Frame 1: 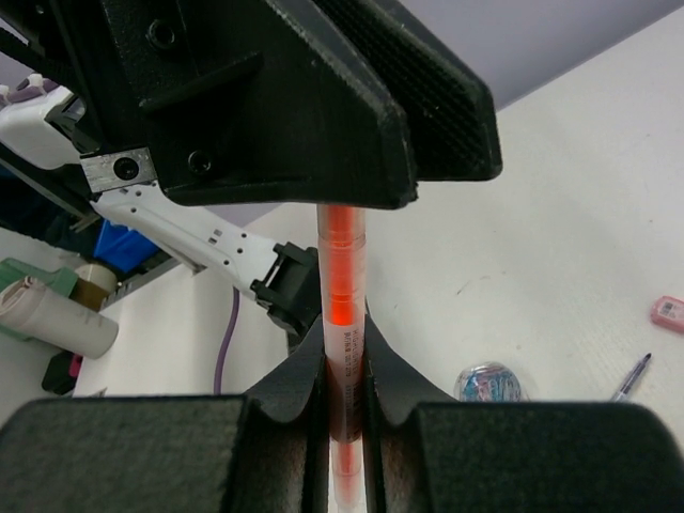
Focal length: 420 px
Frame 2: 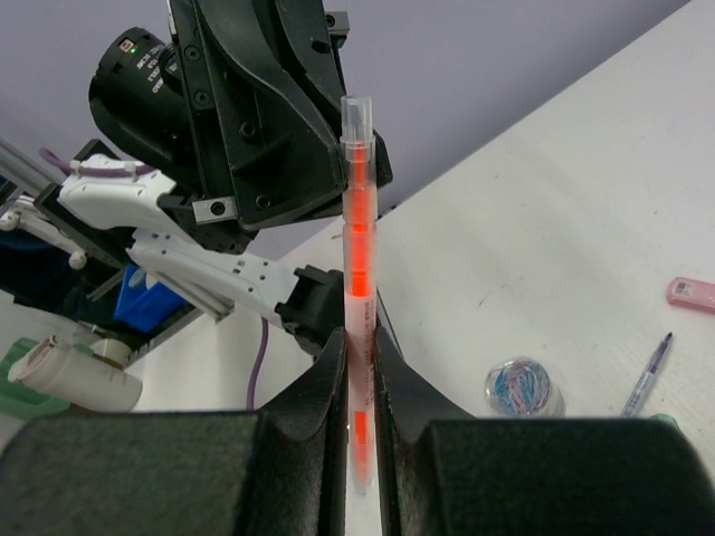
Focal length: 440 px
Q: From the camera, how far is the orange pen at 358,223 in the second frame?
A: 12.1 cm
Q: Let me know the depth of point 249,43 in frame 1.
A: 7.3 cm
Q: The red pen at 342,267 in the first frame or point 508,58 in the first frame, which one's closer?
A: The red pen at 342,267 in the first frame
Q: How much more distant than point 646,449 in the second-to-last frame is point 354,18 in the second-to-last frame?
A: 3.5 cm
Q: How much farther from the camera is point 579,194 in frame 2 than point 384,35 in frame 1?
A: 47.2 cm
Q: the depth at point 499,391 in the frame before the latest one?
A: 36.3 cm
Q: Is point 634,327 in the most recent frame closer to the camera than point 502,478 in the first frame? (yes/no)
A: No
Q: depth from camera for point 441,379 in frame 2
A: 49.3 cm
